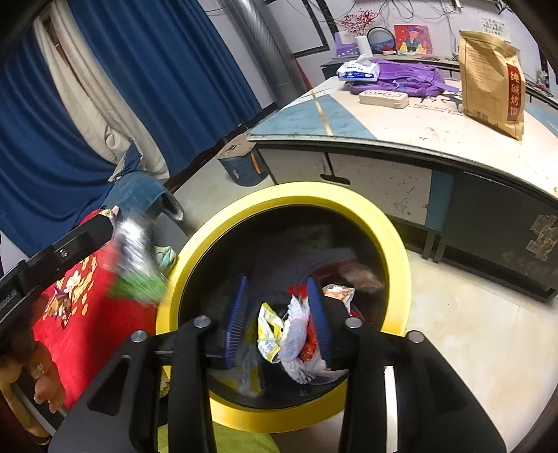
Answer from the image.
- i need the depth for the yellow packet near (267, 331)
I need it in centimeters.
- about 36 cm
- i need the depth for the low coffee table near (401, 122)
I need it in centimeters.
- about 42 cm
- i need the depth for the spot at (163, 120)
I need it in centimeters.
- about 147 cm
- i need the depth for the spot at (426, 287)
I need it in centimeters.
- about 53 cm
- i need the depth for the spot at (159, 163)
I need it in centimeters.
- about 161 cm
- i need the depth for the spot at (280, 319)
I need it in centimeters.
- about 39 cm
